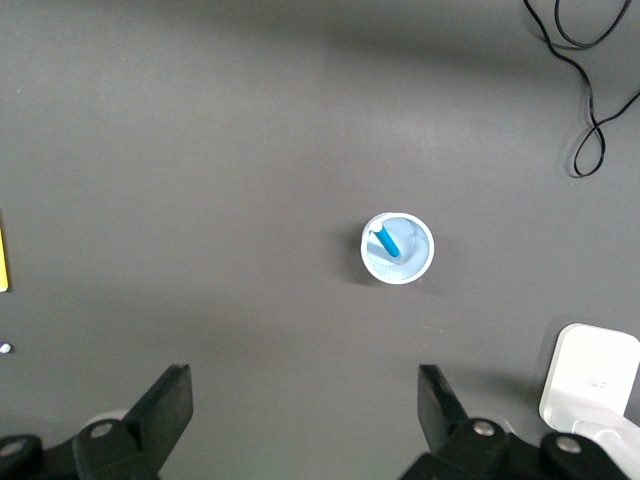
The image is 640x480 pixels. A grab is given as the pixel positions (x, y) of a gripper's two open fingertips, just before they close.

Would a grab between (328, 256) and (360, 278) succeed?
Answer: No

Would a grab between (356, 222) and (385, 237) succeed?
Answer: Yes

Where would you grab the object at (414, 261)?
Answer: [[384, 235], [386, 207]]

